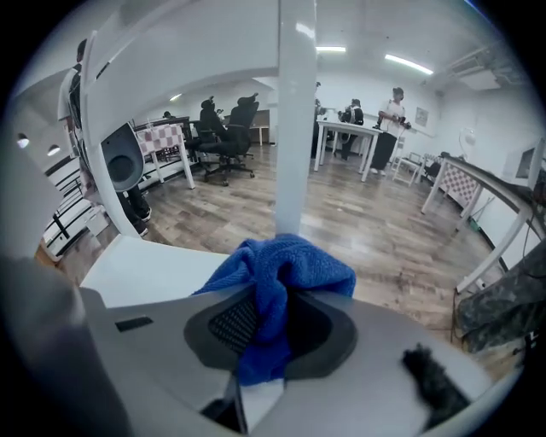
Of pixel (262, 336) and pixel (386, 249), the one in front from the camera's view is pixel (262, 336).
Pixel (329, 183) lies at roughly 152.1 centimetres from the camera.
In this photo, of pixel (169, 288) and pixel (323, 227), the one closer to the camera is pixel (169, 288).
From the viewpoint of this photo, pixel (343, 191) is 136.0 centimetres away.
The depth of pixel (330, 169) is 205.7 centimetres.
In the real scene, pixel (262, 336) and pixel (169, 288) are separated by 12.5 centimetres, point to point.
